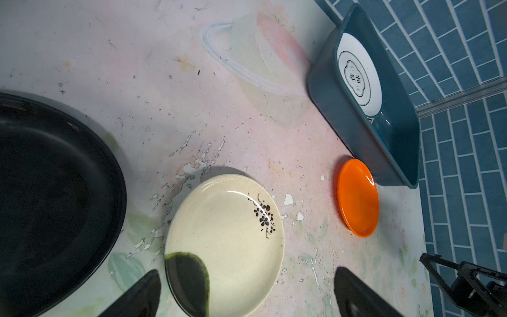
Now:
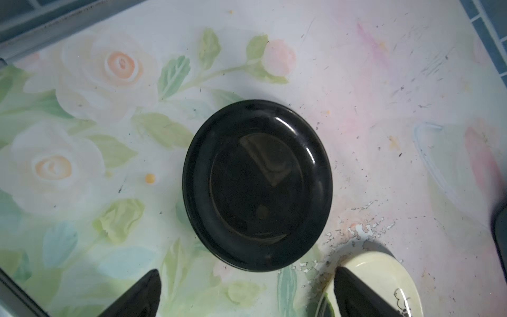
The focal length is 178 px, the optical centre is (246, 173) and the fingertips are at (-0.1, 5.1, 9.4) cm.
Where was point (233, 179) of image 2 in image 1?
out of view
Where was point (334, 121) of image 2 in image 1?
[86, 72]
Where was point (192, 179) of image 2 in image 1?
out of view
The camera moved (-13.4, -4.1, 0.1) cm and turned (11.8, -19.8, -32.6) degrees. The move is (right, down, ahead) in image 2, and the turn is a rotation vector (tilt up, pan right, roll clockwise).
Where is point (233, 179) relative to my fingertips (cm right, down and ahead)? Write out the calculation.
Same point in image 1: out of view, so can't triangulate
Depth ≈ 17.1 cm
Right of the camera = (x - centre x) · depth / focal length = (233 - 246) · 17.1 / 178 = -1.2 cm
Down from the camera = (y - centre y) · depth / focal length = (179 - 173) · 17.1 / 178 = 0.6 cm
Offset = (right, down, depth) - fingertips = (-1.2, 0.6, 17.1) - (-0.1, 5.1, 9.4) = (-1.1, -4.5, 7.7) cm
If I closed now, would that point be between the fingertips? no
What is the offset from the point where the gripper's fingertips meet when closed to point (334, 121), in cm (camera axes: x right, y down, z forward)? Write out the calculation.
Same point in image 1: (86, 72)
Lens distortion: small
Corrected for the turn = (86, 72) rotated by (-11.8, 19.8, 32.6) degrees = (229, 88)
Parallax in x = 229 - 334 = -105 px
Pixels from centre = 229 - 246 = -17 px
Depth = (focal length · move right - pixels from centre · move ahead) / parallax = (178 · (-13.4) - (-17) · 0.1) / (-105) = (-2385.2 - (-1.7)) / (-105) = -2383.5 / (-105) = 22.7 cm
Right of the camera ≈ 11.3 cm
Down from the camera ≈ -6.2 cm
Offset = (right, down, depth) - fingertips = (11.3, -6.2, 22.7) - (-0.1, 5.1, 9.4) = (11.4, -11.3, 13.3) cm
If I closed now, would that point be between the fingertips? no
